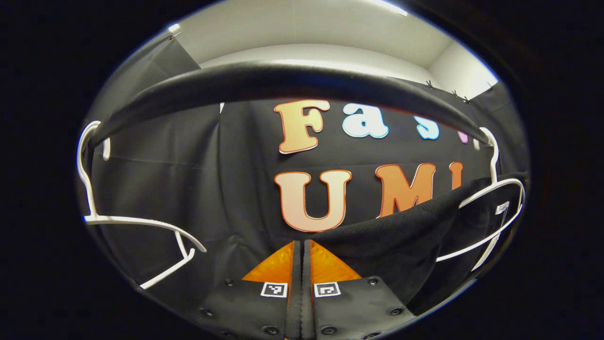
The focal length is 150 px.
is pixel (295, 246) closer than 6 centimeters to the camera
Nope
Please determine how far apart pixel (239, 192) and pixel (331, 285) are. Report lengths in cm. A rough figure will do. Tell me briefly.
As the crow flies, pixel (239, 192) to pixel (331, 285) is 69 centimeters.
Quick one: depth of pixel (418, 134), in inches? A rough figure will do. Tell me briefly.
The camera sees pixel (418, 134) at a depth of 23 inches.
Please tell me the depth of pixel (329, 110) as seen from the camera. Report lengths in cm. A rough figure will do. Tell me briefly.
The distance from the camera to pixel (329, 110) is 71 centimeters.
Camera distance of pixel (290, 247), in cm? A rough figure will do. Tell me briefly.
The distance from the camera to pixel (290, 247) is 12 centimeters.
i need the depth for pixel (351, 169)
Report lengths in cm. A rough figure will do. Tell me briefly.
The camera is separated from pixel (351, 169) by 64 centimeters.
